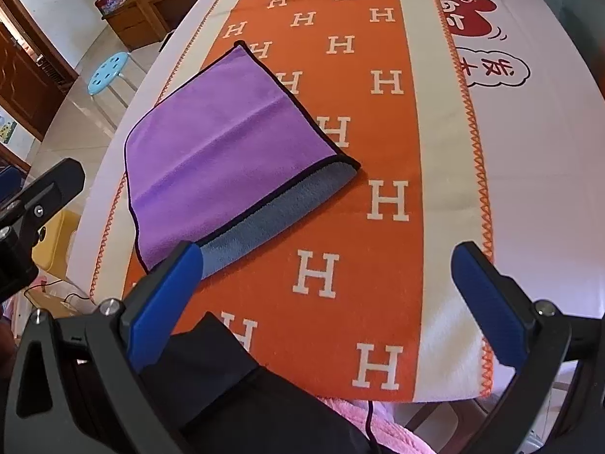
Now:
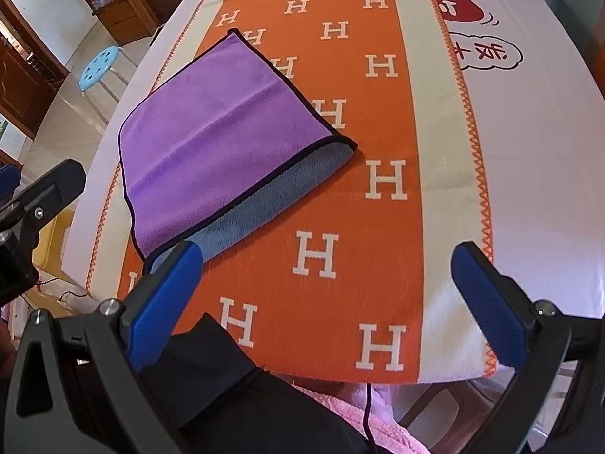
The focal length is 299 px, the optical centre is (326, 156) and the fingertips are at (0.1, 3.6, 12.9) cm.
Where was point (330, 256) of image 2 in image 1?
[330, 275]
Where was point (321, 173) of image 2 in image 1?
[323, 192]
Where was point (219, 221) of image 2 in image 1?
[221, 238]
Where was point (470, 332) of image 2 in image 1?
[467, 352]
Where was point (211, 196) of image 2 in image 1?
[214, 212]
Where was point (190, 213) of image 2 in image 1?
[193, 228]
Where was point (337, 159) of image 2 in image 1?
[340, 179]
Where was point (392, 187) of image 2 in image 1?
[394, 208]
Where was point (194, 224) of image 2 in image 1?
[196, 240]
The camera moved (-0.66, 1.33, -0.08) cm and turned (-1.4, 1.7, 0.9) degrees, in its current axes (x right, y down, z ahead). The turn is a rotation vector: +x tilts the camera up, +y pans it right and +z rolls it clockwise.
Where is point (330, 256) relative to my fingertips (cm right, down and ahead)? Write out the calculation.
In image 1: (330, 275)
Lens distortion: too large to triangulate
Estimated depth ≈ 28.7 cm
Right of the camera ≈ 0.3 cm
Down from the camera ≈ 9.9 cm
Offset = (right, down, depth) − fingertips = (0.3, 9.9, 28.7) − (0.1, 3.6, 12.9) = (0.2, 6.3, 15.8) cm
Between the fingers? no
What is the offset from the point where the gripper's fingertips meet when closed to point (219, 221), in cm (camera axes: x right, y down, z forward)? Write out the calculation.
In image 1: (221, 238)
Lens distortion: too large to triangulate
Estimated depth ≈ 30.4 cm
Right of the camera ≈ -11.6 cm
Down from the camera ≈ 7.0 cm
Offset = (right, down, depth) − fingertips = (-11.6, 7.0, 30.4) − (0.1, 3.6, 12.9) = (-11.7, 3.4, 17.5) cm
Between the fingers? no
